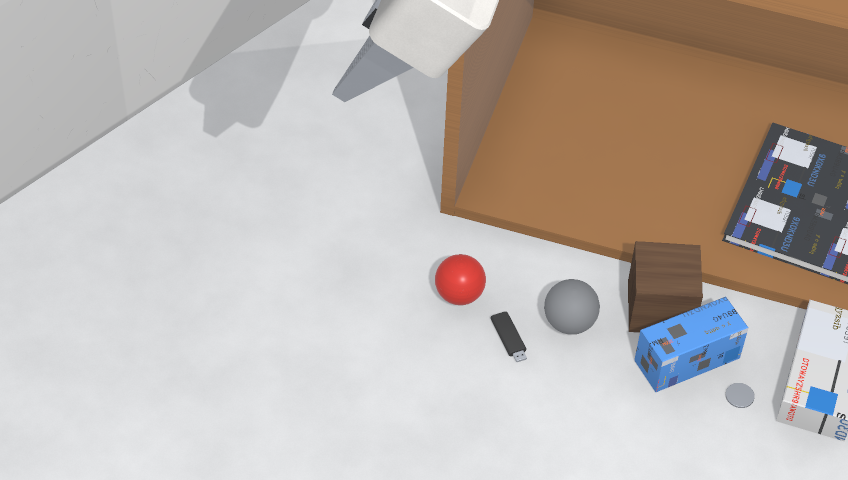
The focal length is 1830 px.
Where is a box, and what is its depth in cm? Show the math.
Location: (690, 344)
Edges: (637, 365), (744, 322)
Apparent size = √((744 - 637)² + (365 - 322)²) = 115 px
Physical size ≈ 8.0 cm
Depth = focal length · physical size / apparent size = 1830 · 8.0 / 115 = 127.3 cm
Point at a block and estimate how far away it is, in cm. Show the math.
Location: (663, 282)
Edges: (665, 243), (665, 319)
Apparent size = 319 - 243 = 76 px
Physical size ≈ 5.4 cm
Depth = focal length · physical size / apparent size = 1830 · 5.4 / 76 = 130.0 cm
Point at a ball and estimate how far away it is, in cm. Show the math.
Location: (460, 279)
Edges: (435, 279), (485, 279)
Apparent size = 485 - 435 = 50 px
Physical size ≈ 3.6 cm
Depth = focal length · physical size / apparent size = 1830 · 3.6 / 50 = 131.8 cm
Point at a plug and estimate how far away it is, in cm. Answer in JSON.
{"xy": [509, 335], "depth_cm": 129.8}
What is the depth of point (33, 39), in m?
1.366
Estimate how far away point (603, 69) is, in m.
1.457
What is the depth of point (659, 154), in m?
1.402
